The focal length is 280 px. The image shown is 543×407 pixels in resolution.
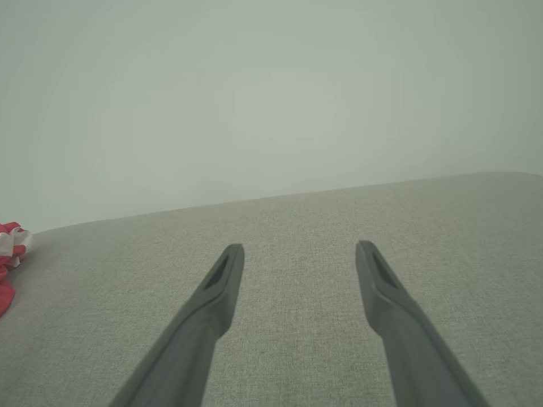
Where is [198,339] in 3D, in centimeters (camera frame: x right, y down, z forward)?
(-1.8, 3.4, 6.9)

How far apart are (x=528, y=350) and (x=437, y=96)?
0.547 m

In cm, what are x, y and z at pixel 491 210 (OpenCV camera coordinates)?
(28.8, 0.7, 33.7)

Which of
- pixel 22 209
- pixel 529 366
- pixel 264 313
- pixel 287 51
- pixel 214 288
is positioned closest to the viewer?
pixel 214 288

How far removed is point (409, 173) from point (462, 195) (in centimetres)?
27.8

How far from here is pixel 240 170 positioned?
0.714 meters

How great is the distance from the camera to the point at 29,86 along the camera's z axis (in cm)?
69.4

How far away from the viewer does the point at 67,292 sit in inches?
13.99

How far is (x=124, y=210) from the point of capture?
0.811 meters

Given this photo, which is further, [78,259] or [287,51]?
[287,51]

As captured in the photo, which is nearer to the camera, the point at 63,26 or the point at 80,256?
the point at 80,256

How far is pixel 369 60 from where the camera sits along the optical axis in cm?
57.3

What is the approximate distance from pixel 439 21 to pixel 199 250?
60.8cm

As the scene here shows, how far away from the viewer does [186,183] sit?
2.460 feet

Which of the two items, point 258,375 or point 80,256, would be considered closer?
point 258,375

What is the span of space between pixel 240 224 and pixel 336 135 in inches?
13.77

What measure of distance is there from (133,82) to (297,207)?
49.1 centimetres

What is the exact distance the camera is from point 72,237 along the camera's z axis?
0.532m

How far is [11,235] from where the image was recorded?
1.511ft

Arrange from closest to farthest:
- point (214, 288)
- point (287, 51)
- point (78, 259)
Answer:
1. point (214, 288)
2. point (78, 259)
3. point (287, 51)

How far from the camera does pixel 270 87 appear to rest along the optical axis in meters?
0.623

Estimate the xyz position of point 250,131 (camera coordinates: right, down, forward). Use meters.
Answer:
(-0.047, -0.167, 0.669)

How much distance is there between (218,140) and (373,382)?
609 millimetres
